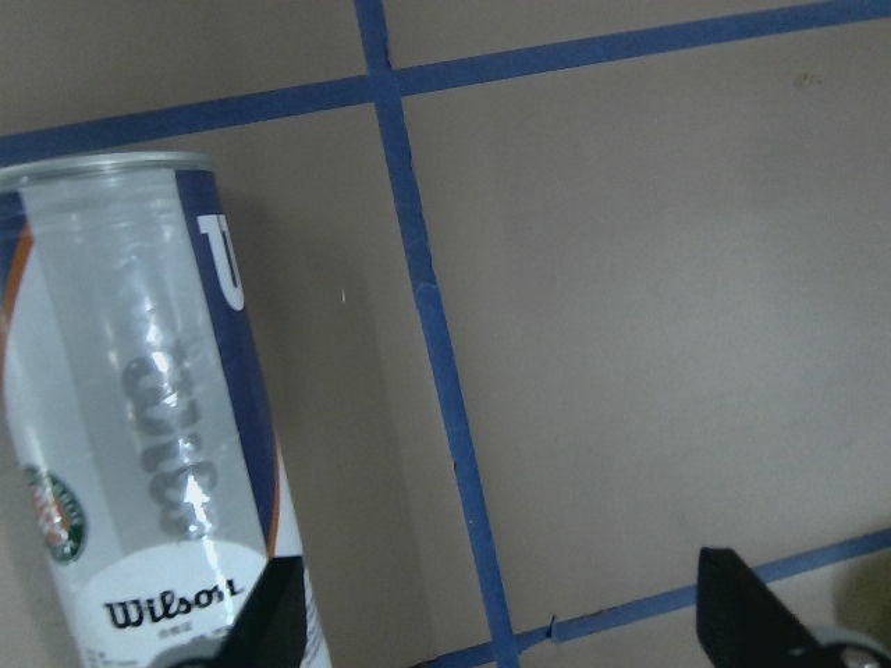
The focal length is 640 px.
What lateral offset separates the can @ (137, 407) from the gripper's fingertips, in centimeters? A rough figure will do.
I'd say 10 cm to the left.
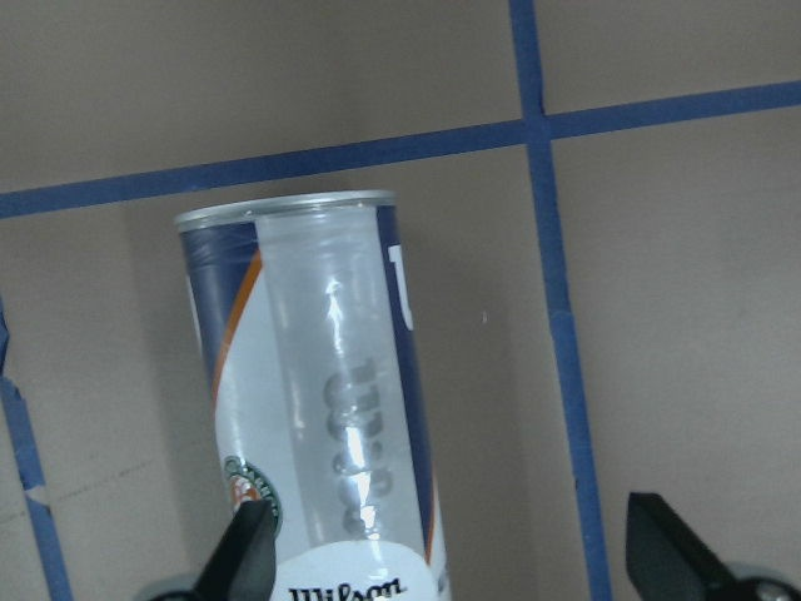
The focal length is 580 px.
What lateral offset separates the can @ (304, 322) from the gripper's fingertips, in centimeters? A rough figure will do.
I'd say 4 cm to the left.
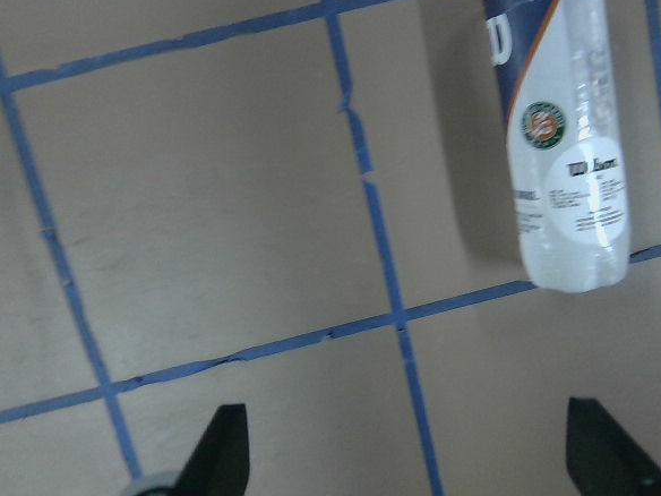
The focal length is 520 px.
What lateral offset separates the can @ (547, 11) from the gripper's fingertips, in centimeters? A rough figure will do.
I'd say 10 cm to the right.
